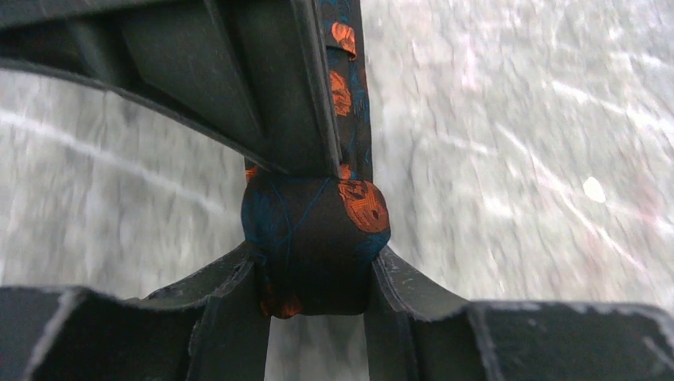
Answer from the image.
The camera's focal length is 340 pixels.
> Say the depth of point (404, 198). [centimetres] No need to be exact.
Looks like 16 centimetres.
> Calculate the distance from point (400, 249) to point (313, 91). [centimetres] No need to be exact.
About 9 centimetres.
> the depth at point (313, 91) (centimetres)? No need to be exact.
It's 9 centimetres away.
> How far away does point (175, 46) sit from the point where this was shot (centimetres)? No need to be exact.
Close to 8 centimetres.
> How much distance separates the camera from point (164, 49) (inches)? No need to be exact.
About 3 inches.
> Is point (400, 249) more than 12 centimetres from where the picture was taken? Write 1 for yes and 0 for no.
1
